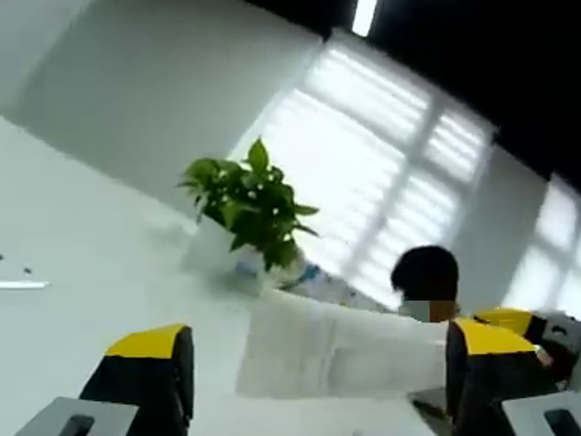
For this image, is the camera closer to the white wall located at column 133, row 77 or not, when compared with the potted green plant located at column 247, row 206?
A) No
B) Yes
A
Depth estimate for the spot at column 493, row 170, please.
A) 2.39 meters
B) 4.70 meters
A
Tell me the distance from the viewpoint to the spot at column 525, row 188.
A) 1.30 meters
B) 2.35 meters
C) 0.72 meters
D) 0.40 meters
B
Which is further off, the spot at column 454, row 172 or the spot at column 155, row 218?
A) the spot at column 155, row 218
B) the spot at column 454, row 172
B
